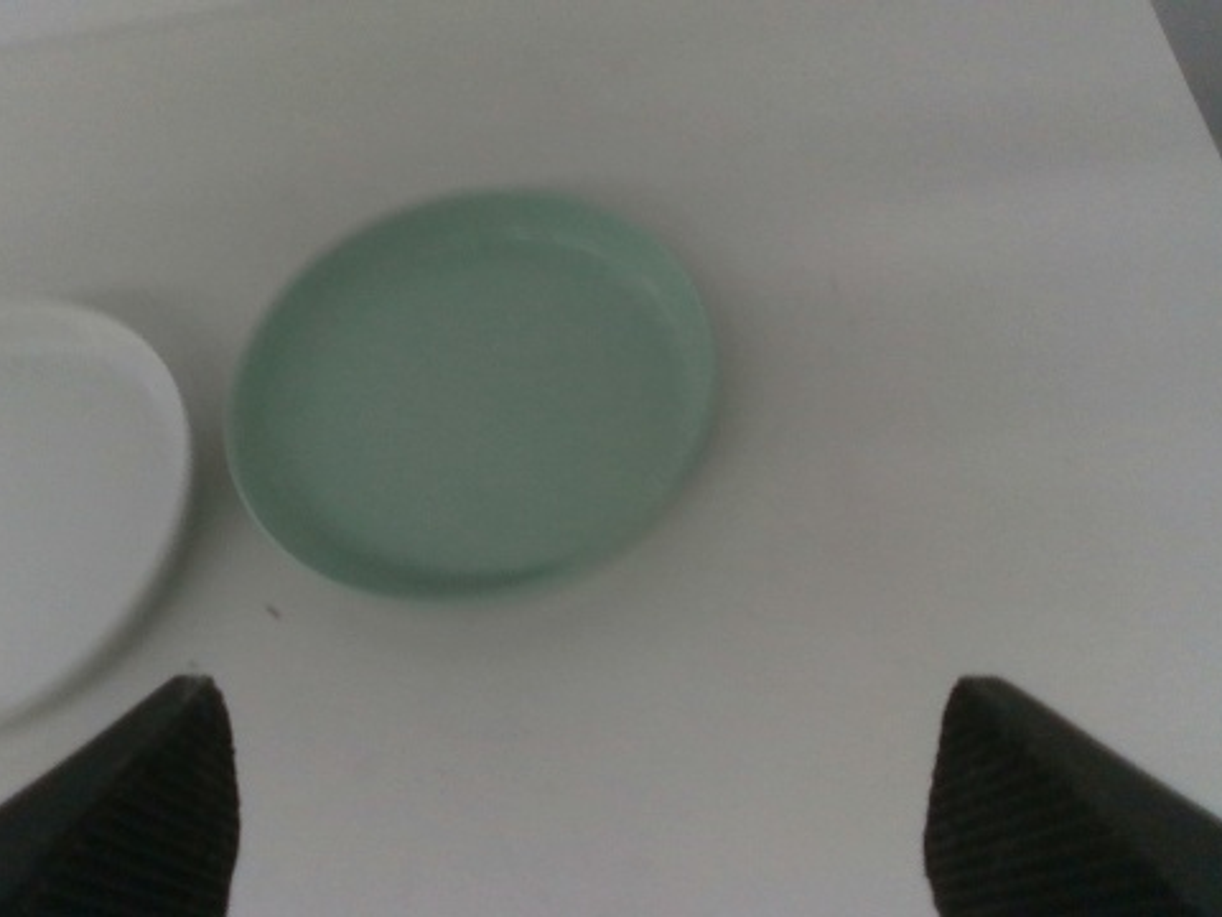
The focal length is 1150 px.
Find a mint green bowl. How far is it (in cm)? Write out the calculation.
Location: (472, 419)
Endpoints: (232, 396), (711, 396)
Size in pixels = 711 - 232 = 479 px
Physical size: about 18.1 cm
Depth = focal length * physical size / size in pixels = 1150 * 18.1 / 479 = 43.5 cm
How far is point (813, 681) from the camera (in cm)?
35.7
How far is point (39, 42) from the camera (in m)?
0.61
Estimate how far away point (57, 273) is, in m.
0.52
